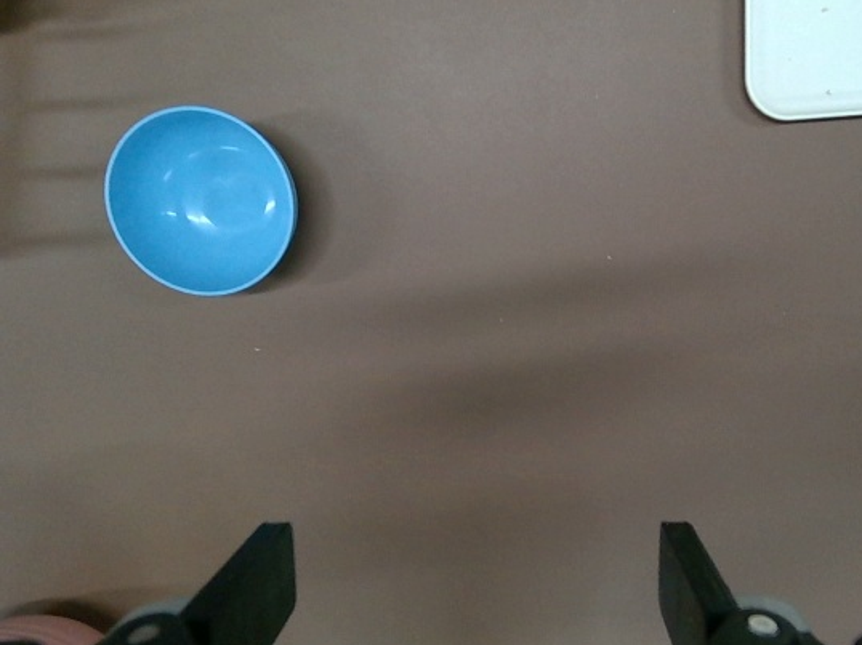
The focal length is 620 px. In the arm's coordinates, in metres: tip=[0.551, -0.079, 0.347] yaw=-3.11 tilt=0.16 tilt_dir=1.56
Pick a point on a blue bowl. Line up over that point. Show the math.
Blue bowl: pixel (197, 191)
Spot straight below the gripper: (507, 273)
Gap right in the image ≈ -0.237 m
Gap up in the image ≈ 0.073 m
Image right, in the arm's axes = (cos(yaw), sin(yaw)) = (cos(-3.11), sin(-3.11)) = (-1.000, -0.032)
Image up, in the arm's axes = (-sin(yaw), cos(yaw)) = (0.032, -1.000)
Move = gap right * image right + gap up * image up = -0.237 * (-1.000, -0.032) + 0.073 * (0.032, -1.000) = (0.239, -0.065) m
New position = tip + move = (0.551, -0.079) + (0.239, -0.065) = (0.790, -0.144) m
Distance to move = sqrt(0.239^2 + (-0.065)^2) = 0.248 m
Lined up already (within 0.02 m)? 0.248 >= 0.02, so no
